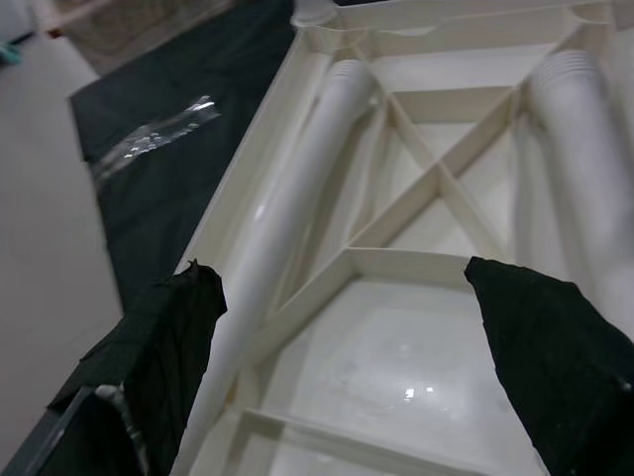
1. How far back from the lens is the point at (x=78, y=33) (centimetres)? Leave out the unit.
84.2
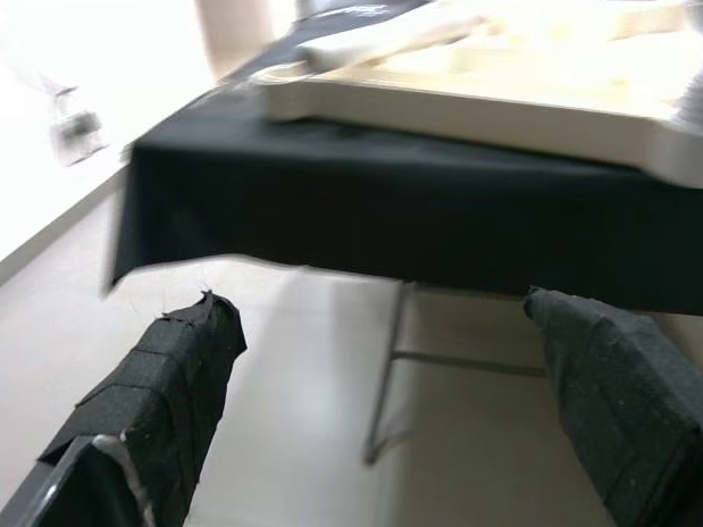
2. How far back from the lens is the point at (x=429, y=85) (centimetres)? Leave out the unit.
34.9
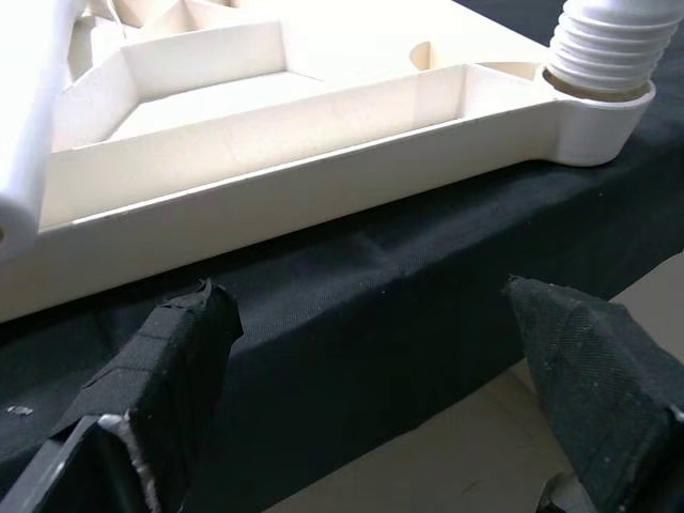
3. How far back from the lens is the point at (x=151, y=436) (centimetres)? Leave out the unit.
6.3
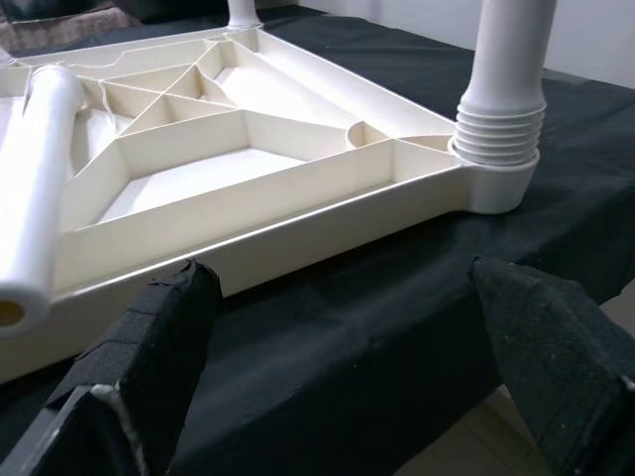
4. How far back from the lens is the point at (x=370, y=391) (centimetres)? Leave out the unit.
18.1
